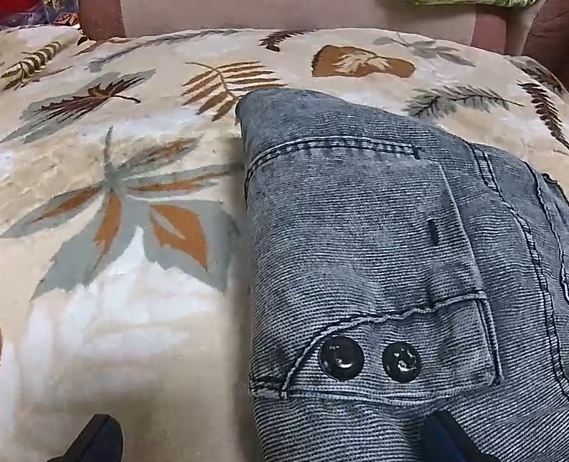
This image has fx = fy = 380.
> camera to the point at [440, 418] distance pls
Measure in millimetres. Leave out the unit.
93
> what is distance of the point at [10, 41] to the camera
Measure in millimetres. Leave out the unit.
474
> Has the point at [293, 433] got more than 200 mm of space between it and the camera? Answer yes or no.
No.
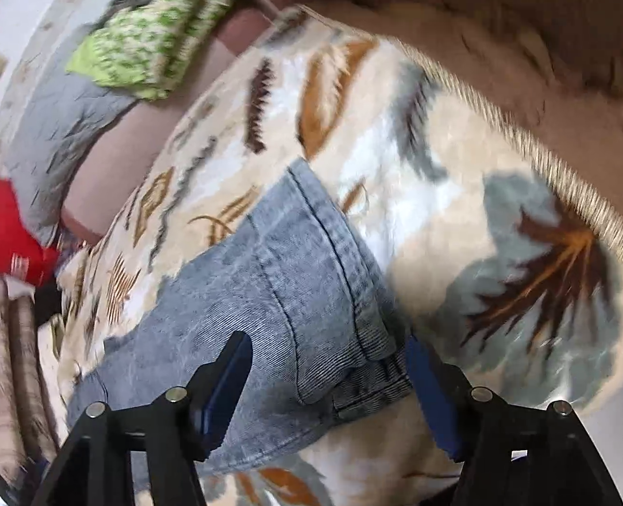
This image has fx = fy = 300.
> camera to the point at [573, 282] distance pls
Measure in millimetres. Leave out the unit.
111
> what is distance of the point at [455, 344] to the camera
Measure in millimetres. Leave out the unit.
141
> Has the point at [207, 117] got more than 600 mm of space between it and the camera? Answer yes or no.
No.
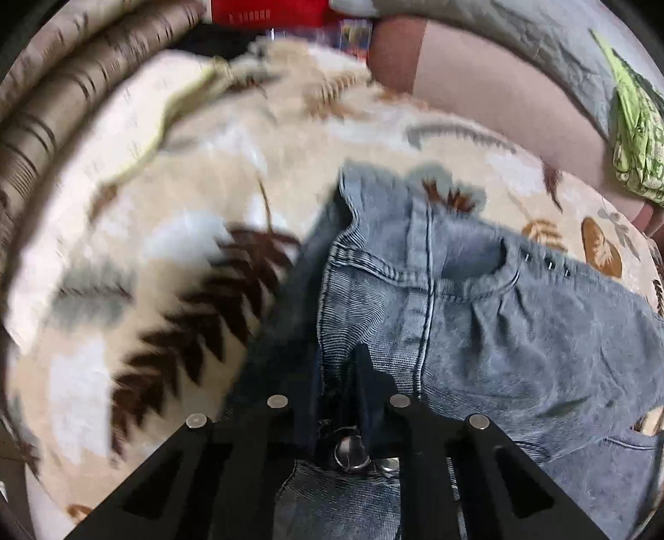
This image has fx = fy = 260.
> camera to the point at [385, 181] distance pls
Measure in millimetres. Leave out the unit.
191
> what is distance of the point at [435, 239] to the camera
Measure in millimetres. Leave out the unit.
161
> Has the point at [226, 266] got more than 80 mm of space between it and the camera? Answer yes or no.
Yes.
